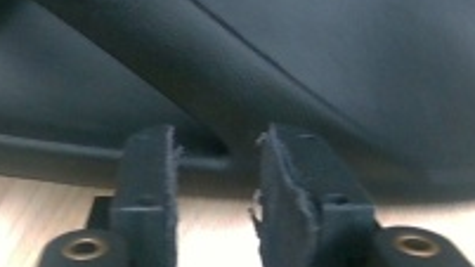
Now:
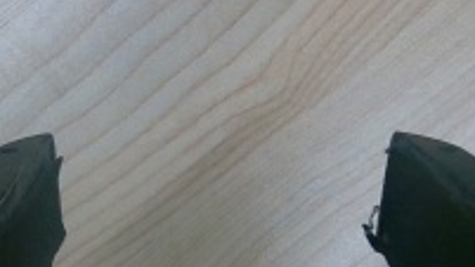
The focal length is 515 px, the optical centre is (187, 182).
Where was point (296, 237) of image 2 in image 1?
out of view
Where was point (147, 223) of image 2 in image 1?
out of view
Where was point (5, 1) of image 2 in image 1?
out of view
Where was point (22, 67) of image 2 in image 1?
out of view
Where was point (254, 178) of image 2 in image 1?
out of view
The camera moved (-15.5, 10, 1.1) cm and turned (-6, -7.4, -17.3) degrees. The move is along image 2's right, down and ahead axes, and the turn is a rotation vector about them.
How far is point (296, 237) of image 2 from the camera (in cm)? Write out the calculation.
Match in image 1: out of view, so can't triangulate
Depth: about 17.0 cm
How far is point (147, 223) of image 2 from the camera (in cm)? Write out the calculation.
Match in image 1: out of view, so can't triangulate
Depth: about 17.0 cm
